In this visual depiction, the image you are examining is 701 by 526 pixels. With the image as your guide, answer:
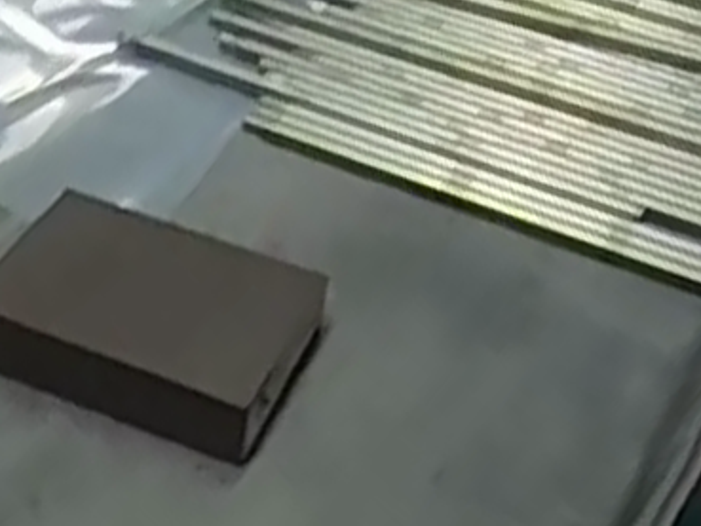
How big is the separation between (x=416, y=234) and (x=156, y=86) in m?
0.131

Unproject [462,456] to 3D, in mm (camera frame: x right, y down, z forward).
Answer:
(34, 59, 446)

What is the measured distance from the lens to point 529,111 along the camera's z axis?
0.604 metres

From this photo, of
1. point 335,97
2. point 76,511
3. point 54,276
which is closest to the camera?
point 76,511

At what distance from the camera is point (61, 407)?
17.14 inches

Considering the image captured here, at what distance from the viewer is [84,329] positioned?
0.429 meters

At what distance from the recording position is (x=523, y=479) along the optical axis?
1.440 ft

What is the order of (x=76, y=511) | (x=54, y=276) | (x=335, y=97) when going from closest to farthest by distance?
(x=76, y=511) → (x=54, y=276) → (x=335, y=97)

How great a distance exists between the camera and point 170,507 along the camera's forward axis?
1.354 ft

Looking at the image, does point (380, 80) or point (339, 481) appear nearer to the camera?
point (339, 481)

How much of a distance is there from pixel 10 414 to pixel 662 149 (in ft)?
0.961

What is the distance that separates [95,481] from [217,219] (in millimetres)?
149

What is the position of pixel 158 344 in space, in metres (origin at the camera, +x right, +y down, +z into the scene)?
(-0.057, 0.024, 0.426)

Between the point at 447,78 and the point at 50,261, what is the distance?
0.223 m

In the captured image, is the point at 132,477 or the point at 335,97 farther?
the point at 335,97

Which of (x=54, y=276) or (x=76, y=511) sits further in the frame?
(x=54, y=276)

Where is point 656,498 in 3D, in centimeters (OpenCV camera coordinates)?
(9.4, 7.2, 46.1)

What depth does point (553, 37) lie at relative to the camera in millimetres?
640

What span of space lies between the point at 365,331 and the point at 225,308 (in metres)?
0.066

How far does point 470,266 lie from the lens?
53.1 cm

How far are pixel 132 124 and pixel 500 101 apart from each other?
0.155 metres

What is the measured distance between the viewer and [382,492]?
1.418ft

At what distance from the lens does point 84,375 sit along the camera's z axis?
42.9 centimetres
